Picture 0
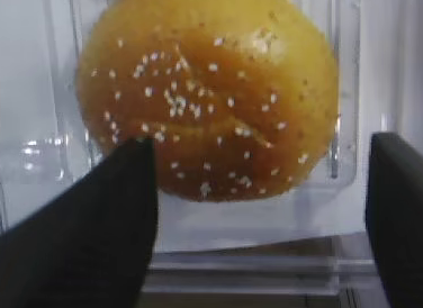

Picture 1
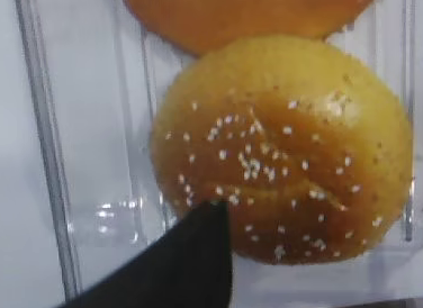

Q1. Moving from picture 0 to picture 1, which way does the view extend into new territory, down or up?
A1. up

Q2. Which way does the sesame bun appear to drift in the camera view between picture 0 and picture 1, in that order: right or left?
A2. right

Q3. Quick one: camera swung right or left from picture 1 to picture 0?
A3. right

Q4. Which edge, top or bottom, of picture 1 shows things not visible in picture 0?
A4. top

